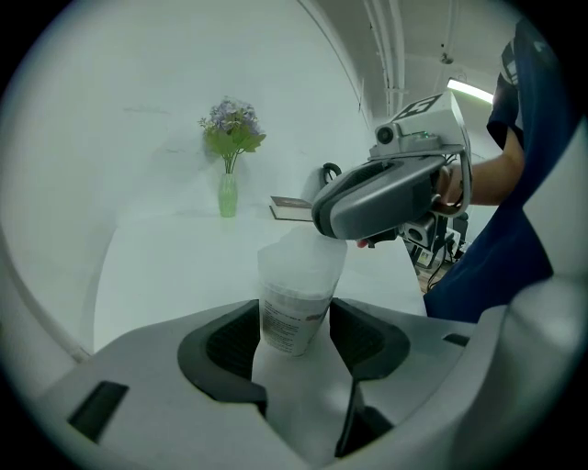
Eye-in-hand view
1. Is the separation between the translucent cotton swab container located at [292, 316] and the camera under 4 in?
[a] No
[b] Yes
b
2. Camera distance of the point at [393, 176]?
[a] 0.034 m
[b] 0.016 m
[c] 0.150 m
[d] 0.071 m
d
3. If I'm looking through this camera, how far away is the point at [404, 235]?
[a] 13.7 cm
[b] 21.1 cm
a
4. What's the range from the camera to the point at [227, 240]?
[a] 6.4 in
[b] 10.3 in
b
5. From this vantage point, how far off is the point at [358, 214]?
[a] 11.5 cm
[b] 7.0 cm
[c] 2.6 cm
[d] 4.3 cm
b
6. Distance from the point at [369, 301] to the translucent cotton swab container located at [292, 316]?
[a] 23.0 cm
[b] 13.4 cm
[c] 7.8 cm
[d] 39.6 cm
b
